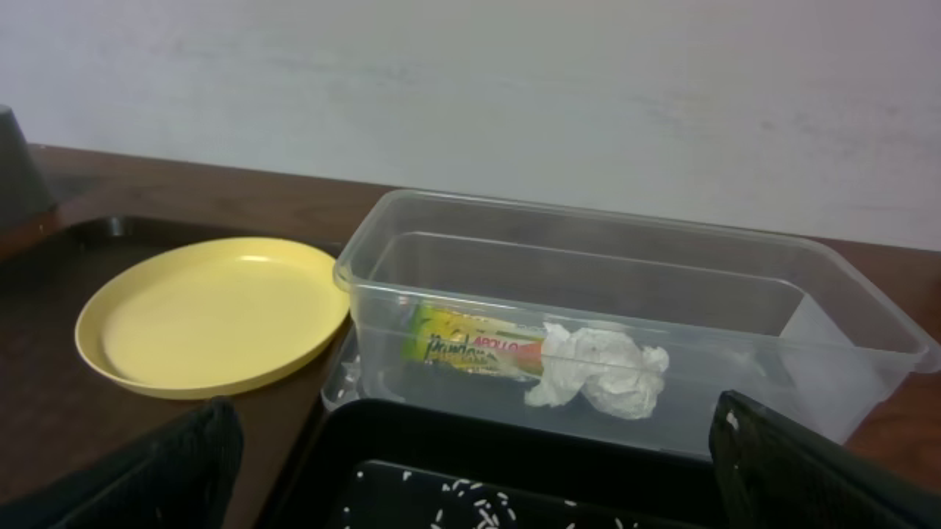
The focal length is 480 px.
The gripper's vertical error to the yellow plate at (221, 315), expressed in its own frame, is 0.118 metres down.
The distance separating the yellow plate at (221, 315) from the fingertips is 0.330 metres.
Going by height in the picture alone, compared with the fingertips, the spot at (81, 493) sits lower.
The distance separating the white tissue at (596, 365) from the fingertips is 0.181 metres.
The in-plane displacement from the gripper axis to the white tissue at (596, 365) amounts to 0.070 metres right and 0.088 metres down.
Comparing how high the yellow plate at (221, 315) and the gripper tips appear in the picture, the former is higher.
